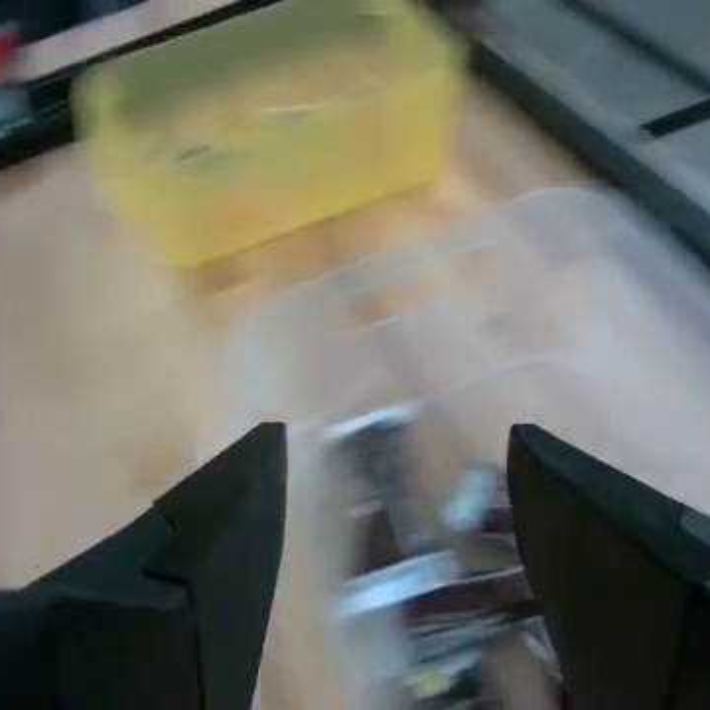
Is it a move to the right to line the TCP up with the yellow basket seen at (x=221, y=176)? Return JSON.
=> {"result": false}
How far forward must the end effector still travel before its fingertips draw even with the yellow basket? (Unit: metres) Round it. Return JSON.
=> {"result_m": 0.22}
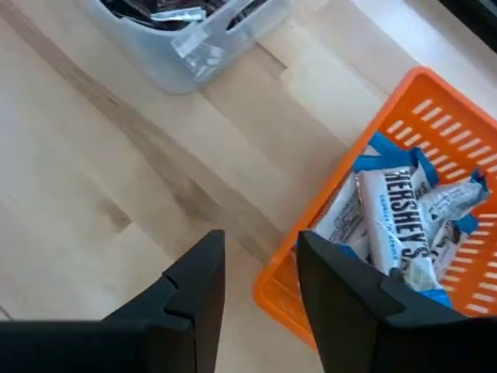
Is it a move to the right to line the TCP up with the orange basket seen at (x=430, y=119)? Return JSON.
=> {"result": true}
How far forward must the end effector still travel before its fingertips draw even with the orange basket? (Unit: metres) Round it. Return JSON.
=> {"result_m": 0.11}
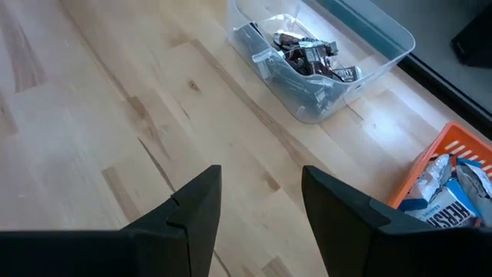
Is it a move to the right to line the TCP up with the orange basket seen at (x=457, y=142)? Return JSON.
=> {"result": true}
How far forward must the end effector still travel before its fingertips draw even with the orange basket? (Unit: metres) Round it. Return JSON.
=> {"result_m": 0.14}
